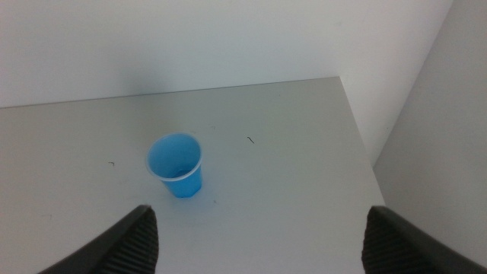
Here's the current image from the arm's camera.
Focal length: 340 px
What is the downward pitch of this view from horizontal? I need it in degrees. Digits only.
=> 54
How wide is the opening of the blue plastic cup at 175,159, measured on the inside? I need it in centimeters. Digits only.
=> 6.0
